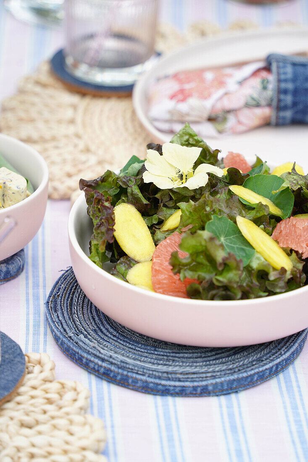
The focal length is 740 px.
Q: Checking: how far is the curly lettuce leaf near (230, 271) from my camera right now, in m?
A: 0.497 metres.
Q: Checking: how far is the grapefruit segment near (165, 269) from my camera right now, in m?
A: 0.521 metres.
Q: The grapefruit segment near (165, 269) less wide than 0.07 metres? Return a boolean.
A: True
